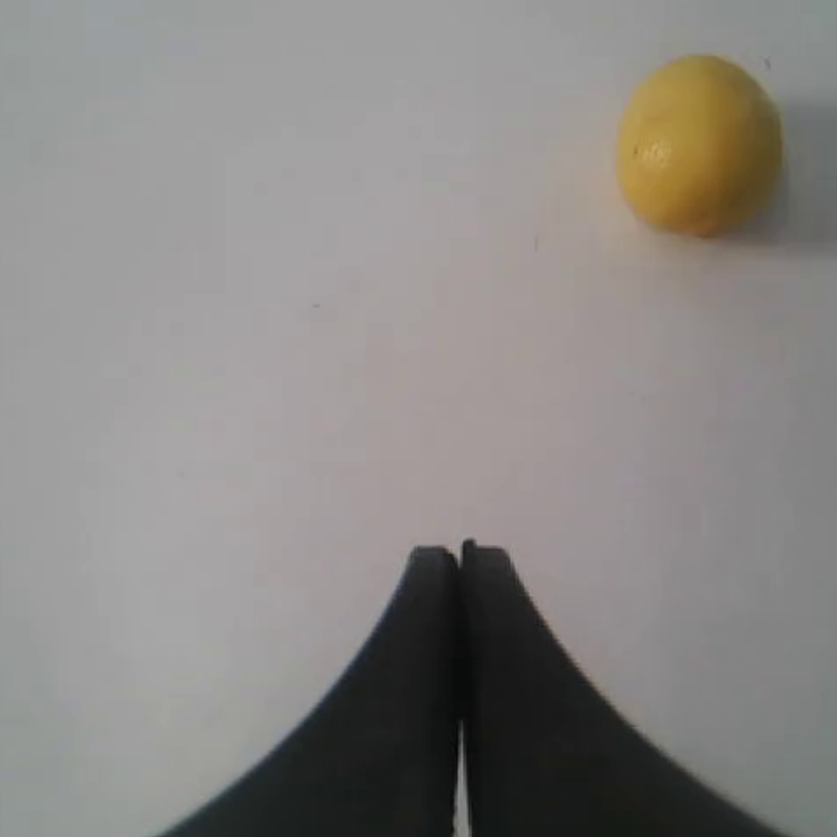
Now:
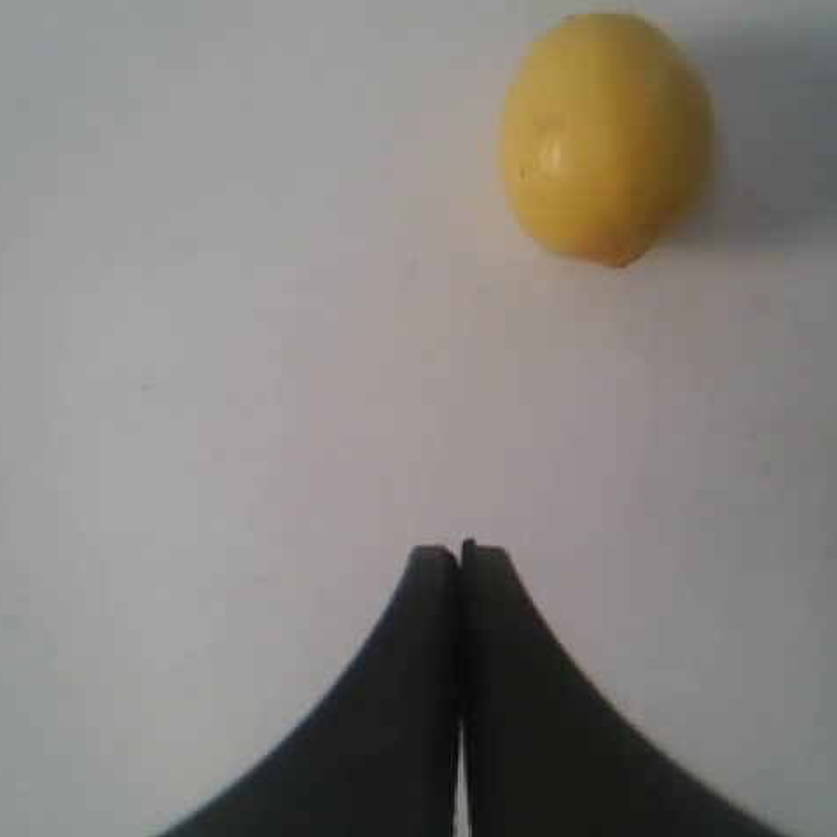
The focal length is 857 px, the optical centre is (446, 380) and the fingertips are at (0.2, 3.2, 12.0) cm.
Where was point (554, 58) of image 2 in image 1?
[664, 78]
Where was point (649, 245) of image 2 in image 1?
[730, 224]
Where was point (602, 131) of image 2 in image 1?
[700, 120]
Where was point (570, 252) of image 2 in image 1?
[665, 223]
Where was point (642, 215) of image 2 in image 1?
[727, 189]
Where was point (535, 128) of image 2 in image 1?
[647, 120]
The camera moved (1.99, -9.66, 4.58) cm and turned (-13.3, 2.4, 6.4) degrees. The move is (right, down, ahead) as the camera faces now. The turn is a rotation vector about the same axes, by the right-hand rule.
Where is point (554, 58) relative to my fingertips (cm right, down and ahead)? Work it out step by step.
Same point in image 1: (664, 78)
Lens distortion: small
With the camera's turn undone = (664, 78) rotated by (13.3, -2.4, -6.4) degrees = (600, -190)
Shift in y = -190 - 58 = -248 px
Pixels from centre = -190 - 380 = -570 px
Depth = (focal length · move down - pixels from centre · move ahead) / shift = (857 · (-9.66) - (-570) · 4.58) / (-248) = (-8278.62 - (-2610.6)) / (-248) = -5668.02 / (-248) = 22.9 cm
Right of the camera = (x - centre x) · depth / focal length = (554 - 446) · 22.9 / 857 = 2.9 cm
Down from the camera = (y - centre y) · depth / focal length = (58 - 380) · 22.9 / 857 = -8.6 cm
Offset = (right, down, depth) - fingertips = (2.9, -8.6, 22.9) - (0.2, 3.2, 12.0) = (2.7, -11.8, 10.9) cm
Between the fingers? no
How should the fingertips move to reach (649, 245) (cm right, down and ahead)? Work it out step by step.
Same point in image 1: (730, 224)
Lens distortion: small
With the camera's turn undone = (730, 224) rotated by (13.3, -2.4, -6.4) degrees = (679, -23)
Shift in y = -23 - 245 = -268 px
Pixels from centre = -23 - 380 = -403 px
Depth = (focal length · move down - pixels from centre · move ahead) / shift = (857 · (-9.66) - (-403) · 4.58) / (-268) = (-8278.62 - (-1845.74)) / (-268) = -6432.88 / (-268) = 24.0 cm
Right of the camera = (x - centre x) · depth / focal length = (649 - 446) · 24.0 / 857 = 5.7 cm
Down from the camera = (y - centre y) · depth / focal length = (245 - 380) · 24.0 / 857 = -3.8 cm
Offset = (right, down, depth) - fingertips = (5.7, -3.8, 24.0) - (0.2, 3.2, 12.0) = (5.5, -7.0, 12.0) cm
Between the fingers? no
